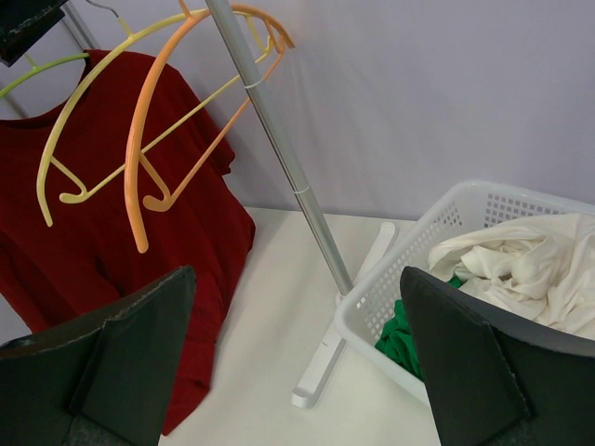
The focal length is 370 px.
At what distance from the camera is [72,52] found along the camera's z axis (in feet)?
2.53

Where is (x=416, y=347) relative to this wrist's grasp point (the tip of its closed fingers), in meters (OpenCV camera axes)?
(0.044, 0.024, -0.018)

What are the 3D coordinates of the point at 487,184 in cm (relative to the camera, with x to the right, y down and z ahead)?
(29.8, -6.8, 57.9)

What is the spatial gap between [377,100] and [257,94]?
0.27m

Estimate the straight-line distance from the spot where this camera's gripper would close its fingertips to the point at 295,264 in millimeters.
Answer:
588

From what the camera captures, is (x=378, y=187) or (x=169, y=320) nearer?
(x=169, y=320)

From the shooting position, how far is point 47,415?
6.4 centimetres

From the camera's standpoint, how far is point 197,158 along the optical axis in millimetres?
688

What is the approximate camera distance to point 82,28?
75.3cm

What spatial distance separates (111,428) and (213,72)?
2.316 feet

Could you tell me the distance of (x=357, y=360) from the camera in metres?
0.54

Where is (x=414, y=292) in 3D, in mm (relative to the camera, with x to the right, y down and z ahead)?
(41, 24, 133)

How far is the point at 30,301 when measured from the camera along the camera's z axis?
505mm

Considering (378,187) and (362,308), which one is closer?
(362,308)

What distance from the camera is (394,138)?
0.61 metres

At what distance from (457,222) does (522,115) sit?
0.19 m

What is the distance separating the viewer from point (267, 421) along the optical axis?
51.7 centimetres

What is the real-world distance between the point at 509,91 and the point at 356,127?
0.24m

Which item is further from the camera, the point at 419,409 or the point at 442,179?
the point at 442,179

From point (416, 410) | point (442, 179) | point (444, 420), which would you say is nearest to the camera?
point (444, 420)

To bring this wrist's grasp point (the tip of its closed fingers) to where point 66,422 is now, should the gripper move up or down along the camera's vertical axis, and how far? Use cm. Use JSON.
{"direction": "down", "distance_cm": 1.8}

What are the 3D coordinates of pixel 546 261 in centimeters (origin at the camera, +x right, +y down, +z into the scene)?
(27.5, 3.9, 40.5)

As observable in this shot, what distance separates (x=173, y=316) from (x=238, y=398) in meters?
0.50

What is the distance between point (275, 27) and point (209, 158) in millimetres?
281

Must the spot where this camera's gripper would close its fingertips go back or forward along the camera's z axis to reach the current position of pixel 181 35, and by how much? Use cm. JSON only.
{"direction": "forward", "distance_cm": 20.0}

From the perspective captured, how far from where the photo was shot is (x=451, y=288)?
11.5 cm

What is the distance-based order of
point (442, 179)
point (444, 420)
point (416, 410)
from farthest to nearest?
point (442, 179) > point (416, 410) > point (444, 420)
